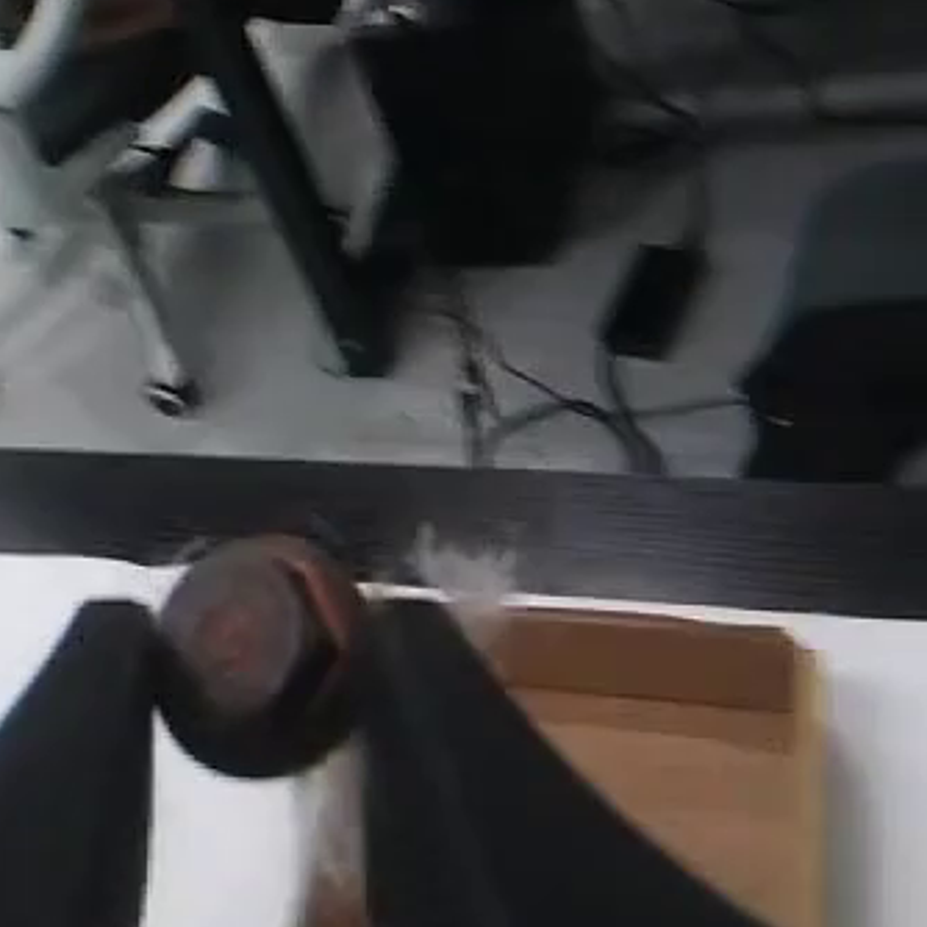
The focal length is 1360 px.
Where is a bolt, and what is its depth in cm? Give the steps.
Position in the image: (256, 642)
Edges: (260, 537), (260, 778)
Span in the image = 778 - 537 = 241 px
Physical span ~ 2.1 cm
Distance = focal length * physical span / span in the image = 1360 * 2.1 / 241 = 11.9 cm
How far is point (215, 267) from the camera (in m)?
2.04
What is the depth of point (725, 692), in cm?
48.5
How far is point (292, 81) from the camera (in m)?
2.24
